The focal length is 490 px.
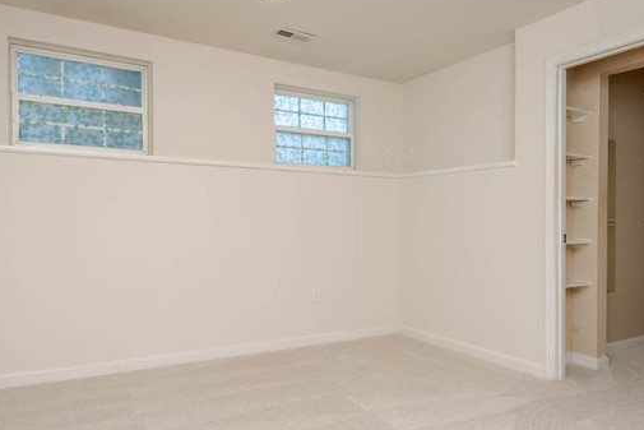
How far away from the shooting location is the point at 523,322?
359 centimetres

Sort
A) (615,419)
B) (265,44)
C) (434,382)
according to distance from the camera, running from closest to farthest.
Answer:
1. (615,419)
2. (434,382)
3. (265,44)

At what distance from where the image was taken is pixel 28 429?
2.47 meters

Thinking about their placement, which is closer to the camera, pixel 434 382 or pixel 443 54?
pixel 434 382

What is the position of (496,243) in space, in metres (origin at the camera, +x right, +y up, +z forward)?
(1.36, -0.22, 3.82)

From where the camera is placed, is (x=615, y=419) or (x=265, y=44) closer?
(x=615, y=419)

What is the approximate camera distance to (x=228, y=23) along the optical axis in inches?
141

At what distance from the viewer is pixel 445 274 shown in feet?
14.1

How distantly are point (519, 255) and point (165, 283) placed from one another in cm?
266

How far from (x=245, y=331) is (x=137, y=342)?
2.79 ft

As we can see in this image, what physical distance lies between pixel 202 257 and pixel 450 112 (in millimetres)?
2564

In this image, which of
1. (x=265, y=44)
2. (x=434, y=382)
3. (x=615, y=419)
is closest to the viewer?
(x=615, y=419)

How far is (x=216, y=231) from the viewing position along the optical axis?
3.90 m

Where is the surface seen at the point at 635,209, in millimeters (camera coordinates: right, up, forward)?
(2836, 43, 4438)

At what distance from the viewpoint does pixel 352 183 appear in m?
4.58

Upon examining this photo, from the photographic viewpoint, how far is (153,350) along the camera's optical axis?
362cm

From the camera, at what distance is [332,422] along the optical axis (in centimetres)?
257

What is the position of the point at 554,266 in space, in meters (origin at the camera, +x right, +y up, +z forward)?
(1.60, -0.35, 3.38)

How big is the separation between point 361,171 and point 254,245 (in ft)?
4.27

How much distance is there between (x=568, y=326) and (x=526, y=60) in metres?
2.04

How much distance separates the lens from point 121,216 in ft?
11.6

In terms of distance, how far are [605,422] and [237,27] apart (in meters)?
3.44

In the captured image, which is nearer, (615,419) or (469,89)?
(615,419)
